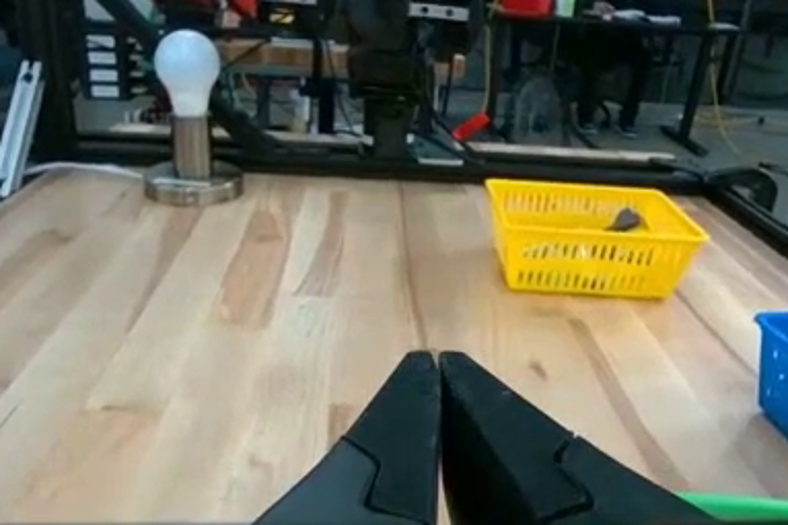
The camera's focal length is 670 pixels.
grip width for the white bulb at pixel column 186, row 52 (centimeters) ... 5.5
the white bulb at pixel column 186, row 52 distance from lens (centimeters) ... 60.5
